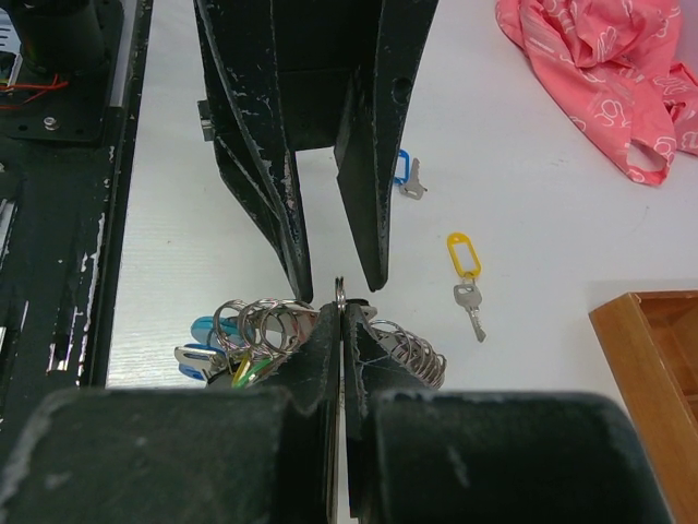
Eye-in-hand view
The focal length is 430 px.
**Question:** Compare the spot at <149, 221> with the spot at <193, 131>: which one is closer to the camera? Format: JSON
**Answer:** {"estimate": "spot at <149, 221>"}

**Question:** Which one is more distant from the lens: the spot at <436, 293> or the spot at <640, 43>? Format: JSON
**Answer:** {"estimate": "spot at <640, 43>"}

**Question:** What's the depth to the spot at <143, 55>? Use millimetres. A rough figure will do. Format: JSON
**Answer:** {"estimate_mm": 420}

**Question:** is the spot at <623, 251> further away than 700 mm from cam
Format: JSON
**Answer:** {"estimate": false}

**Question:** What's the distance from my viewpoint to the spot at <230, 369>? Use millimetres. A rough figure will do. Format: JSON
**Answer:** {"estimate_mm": 174}

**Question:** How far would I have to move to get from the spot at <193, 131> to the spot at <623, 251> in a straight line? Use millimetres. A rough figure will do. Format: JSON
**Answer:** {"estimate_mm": 450}

